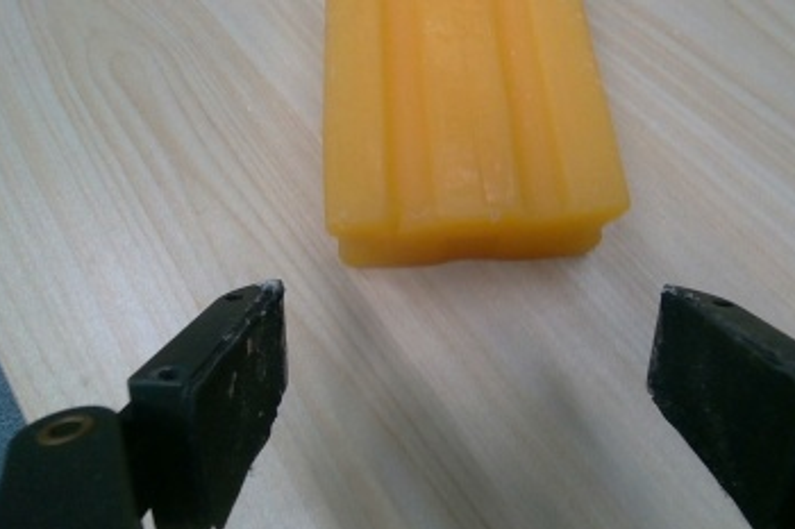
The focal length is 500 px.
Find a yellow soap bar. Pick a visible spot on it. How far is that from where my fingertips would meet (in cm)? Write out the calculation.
Where the fingertips would meet: pixel (458, 300), depth ~ 11.2 cm
Yellow soap bar: pixel (471, 162), depth ~ 12.0 cm
Ahead = object depth - fingertip depth = 12.0 - 11.2 = 0.8 cm
Right of the fingertips ~ 0.4 cm
Down from the fingertips ~ -3.3 cm
Total distance = sqrt(ahead**2 + right**2 + down**2) = sqrt(0.8**2 + 0.4**2 + (-3.3)**2) = 3.4 cm
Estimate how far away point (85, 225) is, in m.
0.148
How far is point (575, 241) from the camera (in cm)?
13.2
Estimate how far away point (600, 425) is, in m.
0.129
